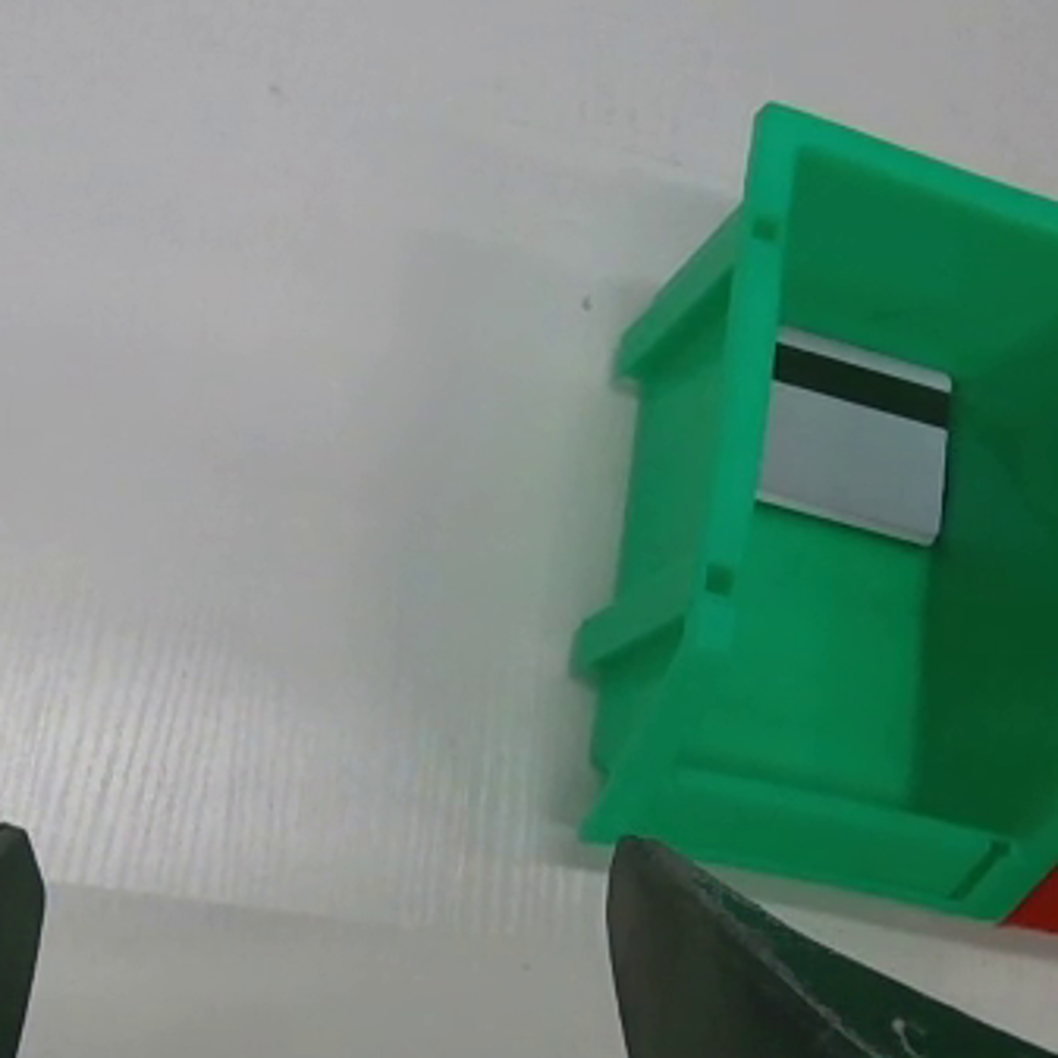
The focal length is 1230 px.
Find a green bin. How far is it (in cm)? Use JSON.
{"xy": [839, 704], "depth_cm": 35.7}
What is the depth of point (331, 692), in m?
0.33
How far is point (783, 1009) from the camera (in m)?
0.09
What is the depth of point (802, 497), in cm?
36.0
